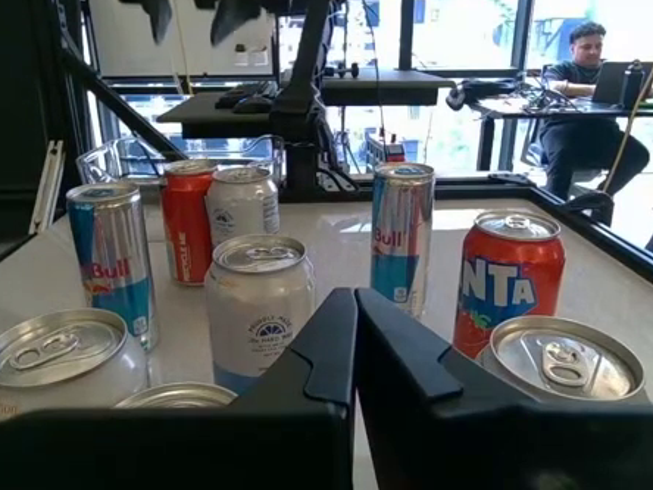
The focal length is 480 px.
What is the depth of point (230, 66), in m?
2.866
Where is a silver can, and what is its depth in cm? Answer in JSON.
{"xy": [66, 359], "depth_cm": 18.7}
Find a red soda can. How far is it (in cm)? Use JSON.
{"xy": [188, 174], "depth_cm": 45.0}
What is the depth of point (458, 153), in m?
2.847
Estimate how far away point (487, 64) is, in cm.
319.7
